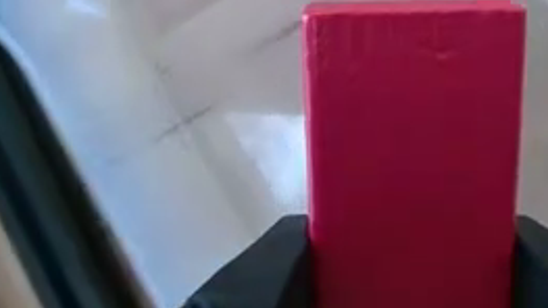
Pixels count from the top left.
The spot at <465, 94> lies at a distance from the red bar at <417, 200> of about 1.6 centimetres.
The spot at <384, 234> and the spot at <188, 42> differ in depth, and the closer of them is the spot at <384, 234>.
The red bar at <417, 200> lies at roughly 9.2 centimetres from the camera.
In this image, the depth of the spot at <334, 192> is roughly 9.3 centimetres.
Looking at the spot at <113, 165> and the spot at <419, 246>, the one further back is the spot at <113, 165>.
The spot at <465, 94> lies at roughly 8.8 centimetres from the camera.
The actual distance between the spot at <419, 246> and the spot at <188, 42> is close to 14.9 centimetres.
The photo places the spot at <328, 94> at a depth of 9.0 centimetres.
